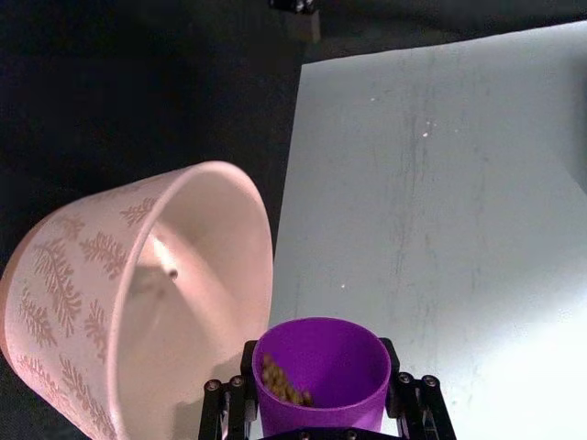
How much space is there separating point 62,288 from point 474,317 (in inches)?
26.79

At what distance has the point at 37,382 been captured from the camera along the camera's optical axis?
13.9cm

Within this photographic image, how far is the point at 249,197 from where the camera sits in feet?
0.640

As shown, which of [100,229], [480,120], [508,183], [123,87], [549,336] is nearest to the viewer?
[100,229]

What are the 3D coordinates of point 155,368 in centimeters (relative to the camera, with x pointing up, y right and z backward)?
(-8.4, -7.8, -20.4)

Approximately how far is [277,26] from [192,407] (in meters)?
0.403

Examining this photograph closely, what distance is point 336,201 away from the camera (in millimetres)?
775

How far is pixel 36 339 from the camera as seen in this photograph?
13.0cm

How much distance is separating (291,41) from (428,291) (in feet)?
1.627

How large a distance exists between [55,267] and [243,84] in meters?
0.272

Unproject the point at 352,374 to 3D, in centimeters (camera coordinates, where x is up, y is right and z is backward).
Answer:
(-6.8, 2.6, -15.9)

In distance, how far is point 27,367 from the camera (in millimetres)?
139

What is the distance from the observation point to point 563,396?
585 mm

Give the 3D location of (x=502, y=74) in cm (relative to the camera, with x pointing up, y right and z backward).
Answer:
(30.5, 43.7, -74.8)

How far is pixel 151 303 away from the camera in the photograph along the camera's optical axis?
0.220 metres

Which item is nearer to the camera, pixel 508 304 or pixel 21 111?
pixel 21 111

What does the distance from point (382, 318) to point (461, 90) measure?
507 mm

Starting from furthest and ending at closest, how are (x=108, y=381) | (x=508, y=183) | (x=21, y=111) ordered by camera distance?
1. (x=508, y=183)
2. (x=21, y=111)
3. (x=108, y=381)

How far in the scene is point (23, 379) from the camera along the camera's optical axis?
0.501ft

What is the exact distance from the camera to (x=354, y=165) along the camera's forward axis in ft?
2.572

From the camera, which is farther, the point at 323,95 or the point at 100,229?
the point at 323,95

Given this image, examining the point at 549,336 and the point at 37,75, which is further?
the point at 549,336
